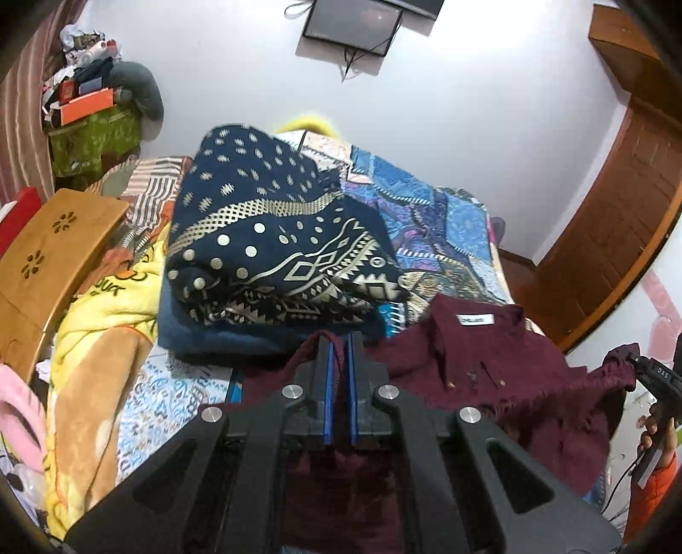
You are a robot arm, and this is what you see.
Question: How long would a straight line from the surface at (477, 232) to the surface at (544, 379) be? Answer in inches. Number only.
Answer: 21.0

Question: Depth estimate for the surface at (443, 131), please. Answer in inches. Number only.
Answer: 48.2

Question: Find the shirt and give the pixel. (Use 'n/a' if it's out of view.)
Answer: (490, 362)

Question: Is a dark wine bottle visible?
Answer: No.

